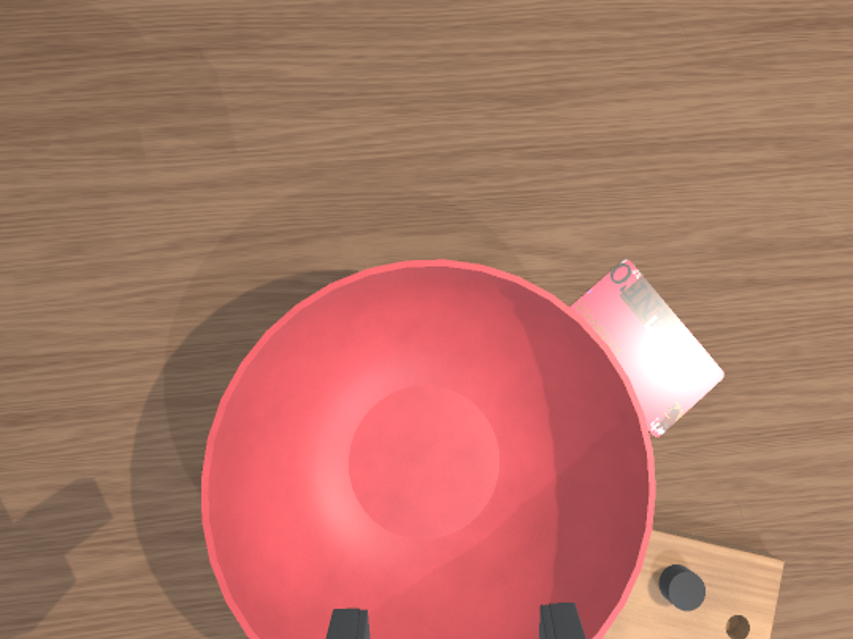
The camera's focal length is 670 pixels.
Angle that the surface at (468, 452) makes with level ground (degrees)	0
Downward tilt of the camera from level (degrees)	85
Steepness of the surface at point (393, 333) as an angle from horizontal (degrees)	43
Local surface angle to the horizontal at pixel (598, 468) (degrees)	56
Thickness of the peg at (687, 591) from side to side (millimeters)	19
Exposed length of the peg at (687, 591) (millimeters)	12
